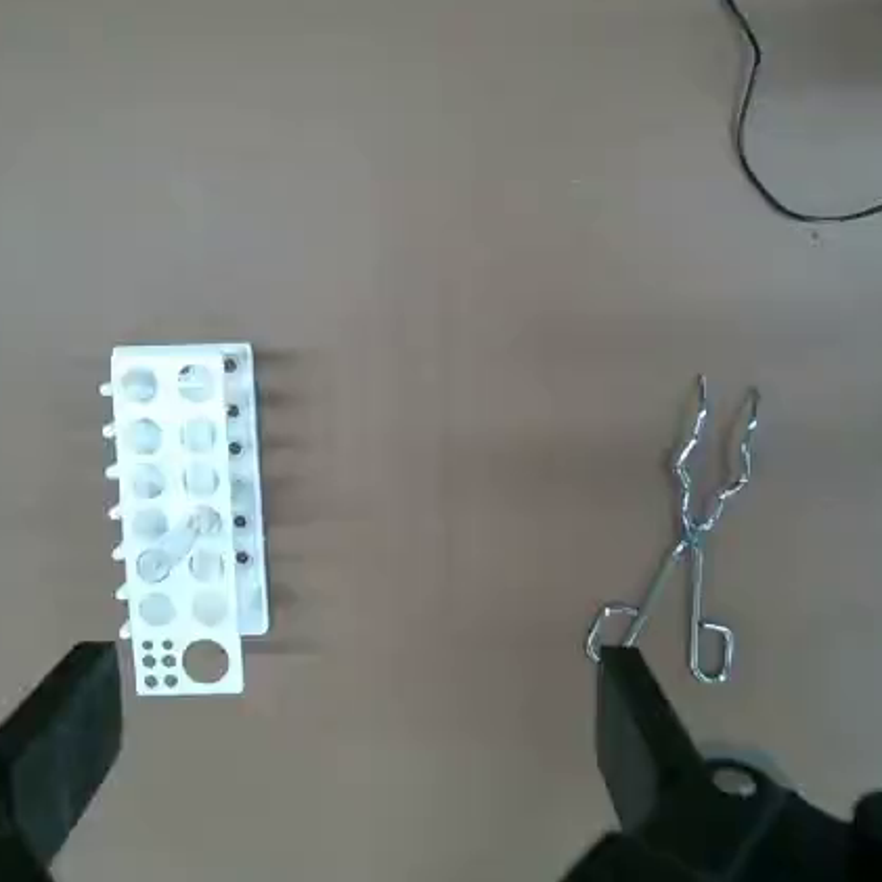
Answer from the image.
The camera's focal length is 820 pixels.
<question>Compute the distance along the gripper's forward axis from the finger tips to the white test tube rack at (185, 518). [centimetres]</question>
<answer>Around 34.5 centimeters to go.</answer>
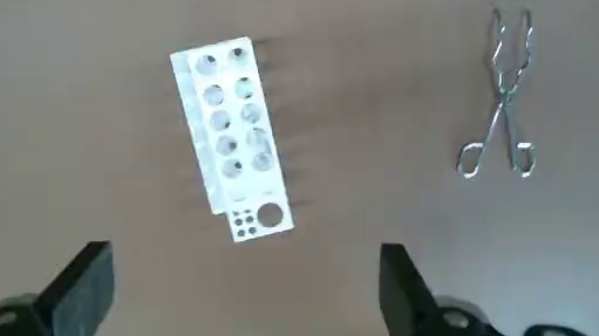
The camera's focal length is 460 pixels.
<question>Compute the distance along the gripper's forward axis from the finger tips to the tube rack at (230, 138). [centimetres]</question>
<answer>Around 33.9 centimeters to go.</answer>
